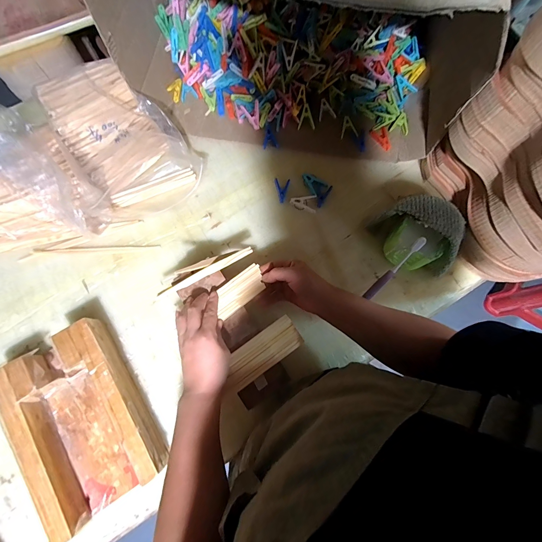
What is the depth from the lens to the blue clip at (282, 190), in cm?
60.6
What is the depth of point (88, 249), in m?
0.56
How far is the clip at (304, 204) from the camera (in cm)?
59.7
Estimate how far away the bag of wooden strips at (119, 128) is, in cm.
57.8
